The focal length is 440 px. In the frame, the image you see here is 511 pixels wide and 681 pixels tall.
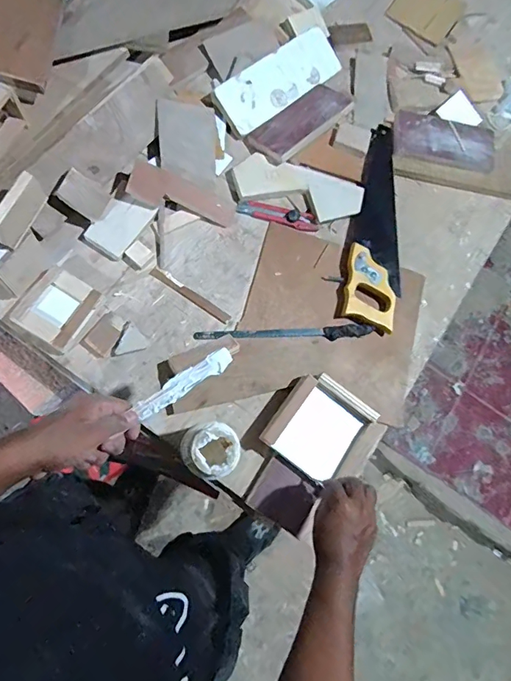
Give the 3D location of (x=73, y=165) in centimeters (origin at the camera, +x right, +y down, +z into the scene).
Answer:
(-29.6, -28.5, 70.8)

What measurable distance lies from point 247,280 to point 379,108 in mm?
459

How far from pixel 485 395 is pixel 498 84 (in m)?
0.896

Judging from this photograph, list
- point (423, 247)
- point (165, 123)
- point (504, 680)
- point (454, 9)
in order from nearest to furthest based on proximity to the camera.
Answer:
point (165, 123) < point (423, 247) < point (454, 9) < point (504, 680)

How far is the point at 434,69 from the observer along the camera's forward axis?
941mm

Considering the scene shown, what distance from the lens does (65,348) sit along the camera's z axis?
680 millimetres

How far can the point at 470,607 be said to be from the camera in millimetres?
1397

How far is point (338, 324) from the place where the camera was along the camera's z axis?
30.99 inches

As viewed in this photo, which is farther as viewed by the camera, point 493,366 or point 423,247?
point 493,366

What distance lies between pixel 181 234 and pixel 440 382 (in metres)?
1.044

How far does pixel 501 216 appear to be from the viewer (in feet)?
2.969

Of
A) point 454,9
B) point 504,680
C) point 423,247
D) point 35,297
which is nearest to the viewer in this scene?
point 35,297

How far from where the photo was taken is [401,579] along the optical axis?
138.8cm

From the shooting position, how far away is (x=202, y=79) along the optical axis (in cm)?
84.7

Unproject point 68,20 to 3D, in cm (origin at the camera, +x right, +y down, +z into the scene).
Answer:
(-32.6, -55.6, 75.7)

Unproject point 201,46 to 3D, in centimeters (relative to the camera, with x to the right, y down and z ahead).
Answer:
(-10.4, -56.2, 84.4)

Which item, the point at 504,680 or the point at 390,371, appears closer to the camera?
the point at 390,371

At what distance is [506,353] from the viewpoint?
1490 mm

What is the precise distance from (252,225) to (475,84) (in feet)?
1.975

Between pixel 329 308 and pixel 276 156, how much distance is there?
0.294 m

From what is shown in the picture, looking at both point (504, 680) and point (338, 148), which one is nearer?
point (338, 148)

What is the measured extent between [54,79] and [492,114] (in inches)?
34.44

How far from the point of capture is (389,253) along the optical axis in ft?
2.761
